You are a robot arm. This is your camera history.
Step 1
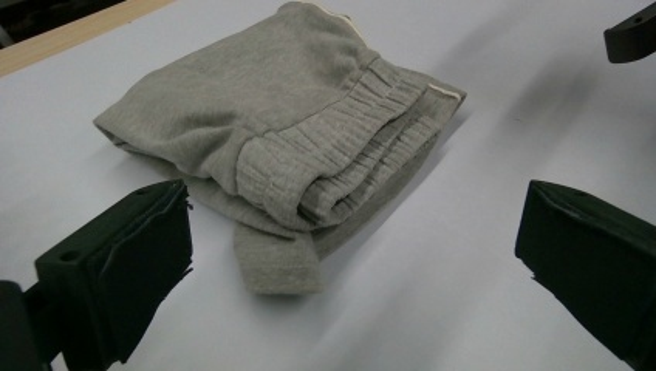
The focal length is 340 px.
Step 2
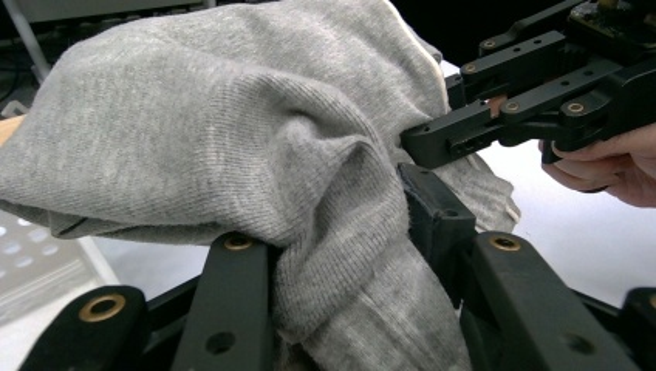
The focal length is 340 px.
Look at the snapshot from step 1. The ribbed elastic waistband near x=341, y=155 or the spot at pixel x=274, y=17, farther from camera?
The spot at pixel x=274, y=17.
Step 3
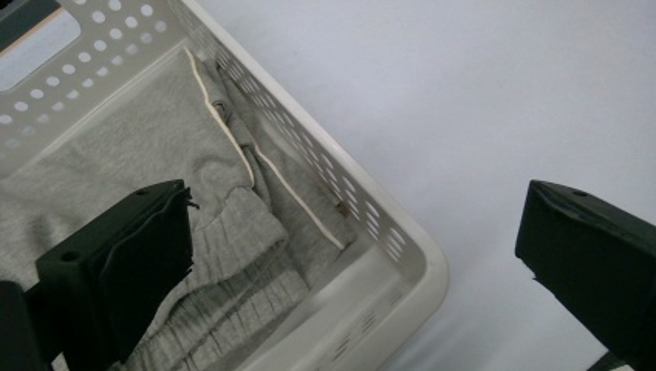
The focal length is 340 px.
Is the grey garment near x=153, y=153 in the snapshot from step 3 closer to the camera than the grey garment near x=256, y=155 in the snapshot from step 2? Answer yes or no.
No.
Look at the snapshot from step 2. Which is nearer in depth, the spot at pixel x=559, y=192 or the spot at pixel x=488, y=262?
The spot at pixel x=488, y=262.
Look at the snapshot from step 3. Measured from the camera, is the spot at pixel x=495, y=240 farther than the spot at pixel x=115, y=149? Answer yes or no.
No.
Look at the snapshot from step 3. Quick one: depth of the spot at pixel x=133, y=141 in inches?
9.4 inches.
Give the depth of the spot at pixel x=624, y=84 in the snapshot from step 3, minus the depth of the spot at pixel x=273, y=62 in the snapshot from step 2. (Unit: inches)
4.0 inches.
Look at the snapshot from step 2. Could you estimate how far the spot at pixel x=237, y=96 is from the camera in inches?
3.2 inches.
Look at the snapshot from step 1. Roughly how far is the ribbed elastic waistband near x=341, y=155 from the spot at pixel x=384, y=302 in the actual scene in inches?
3.3 inches.
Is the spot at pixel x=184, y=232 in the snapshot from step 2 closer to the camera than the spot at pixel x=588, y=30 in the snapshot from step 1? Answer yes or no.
Yes.
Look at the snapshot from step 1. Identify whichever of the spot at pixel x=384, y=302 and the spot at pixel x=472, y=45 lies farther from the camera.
The spot at pixel x=472, y=45.
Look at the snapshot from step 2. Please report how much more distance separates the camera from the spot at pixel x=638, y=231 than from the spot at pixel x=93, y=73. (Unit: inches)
11.3 inches.
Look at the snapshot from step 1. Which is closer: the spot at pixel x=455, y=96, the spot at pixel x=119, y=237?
The spot at pixel x=119, y=237.
